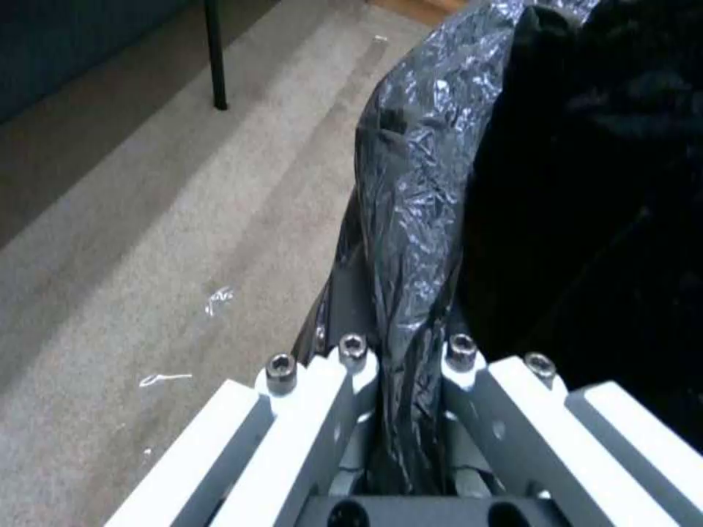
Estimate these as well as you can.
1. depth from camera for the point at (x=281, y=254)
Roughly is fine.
Looks like 580 mm.
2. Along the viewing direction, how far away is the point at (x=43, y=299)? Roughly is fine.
473 mm from the camera.
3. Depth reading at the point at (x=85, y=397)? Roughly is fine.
It's 418 mm away.
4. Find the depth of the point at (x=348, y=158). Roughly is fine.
That's 741 mm.
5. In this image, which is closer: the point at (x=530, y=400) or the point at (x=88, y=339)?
It's the point at (x=530, y=400).
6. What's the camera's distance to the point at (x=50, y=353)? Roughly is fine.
Somewhere near 439 mm.
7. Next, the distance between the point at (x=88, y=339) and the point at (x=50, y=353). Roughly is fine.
Just about 41 mm.
